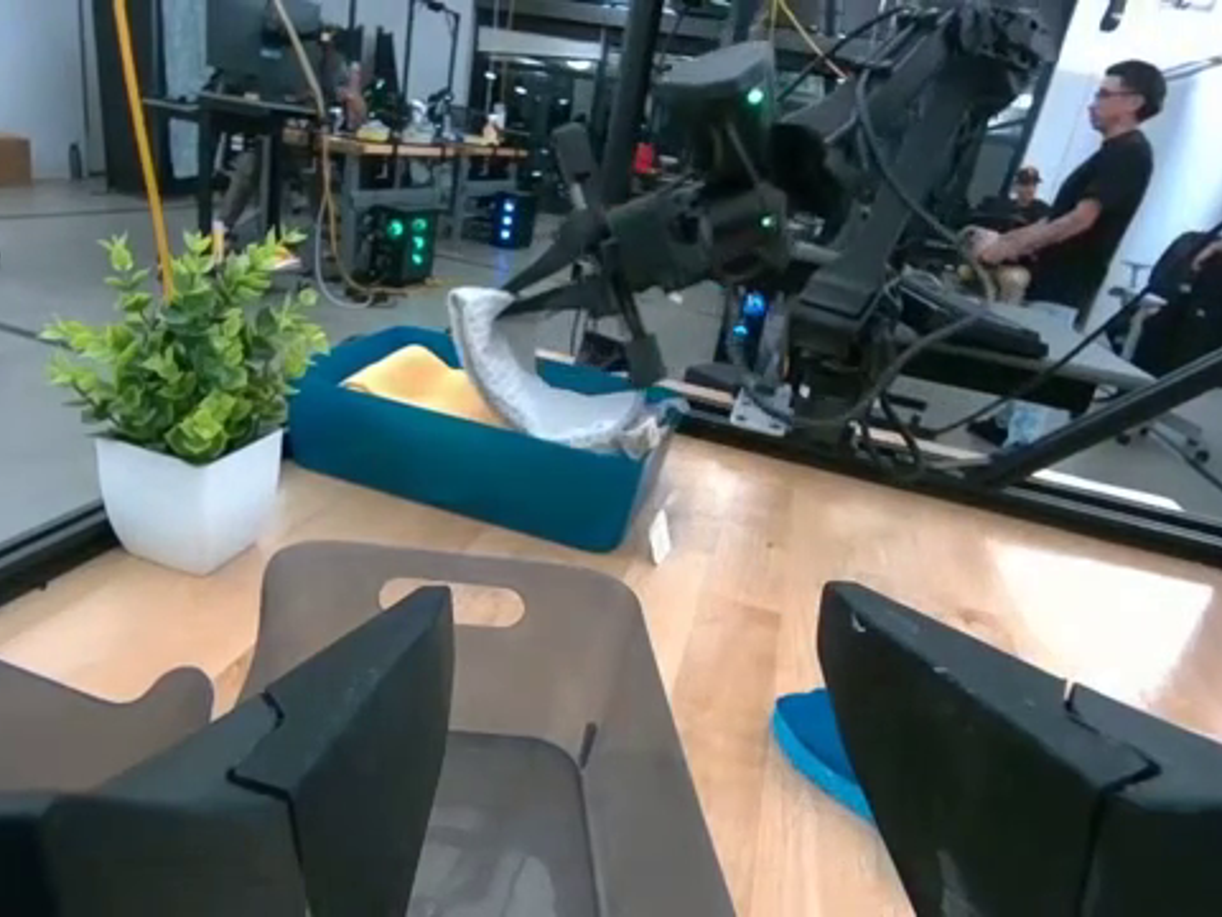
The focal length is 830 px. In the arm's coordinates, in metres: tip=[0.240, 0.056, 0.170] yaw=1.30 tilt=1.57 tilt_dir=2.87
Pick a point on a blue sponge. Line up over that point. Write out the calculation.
Blue sponge: at (800, 724)
Spot straight below the gripper: below the picture
Gap right in the picture ~ 0.127 m
Gap up in the picture ~ 0.214 m
Picture right, in the arm's axes = (cos(yaw), sin(yaw)) = (cos(1.30), sin(1.30)) = (0.267, 0.964)
Picture up, in the arm's axes = (-sin(yaw), cos(yaw)) = (-0.964, 0.267)
Move = gap right * picture right + gap up * picture up = 0.127 * (0.267, 0.964) + 0.214 * (-0.964, 0.267) = (-0.172, 0.180) m
New position = tip + move = (0.240, 0.056) + (-0.172, 0.180) = (0.068, 0.236) m
Length of the move = sqrt((-0.172)**2 + 0.180**2) = 0.249 m
Lined up to begin with (within 0.02 m)? 0.249 >= 0.02, so no
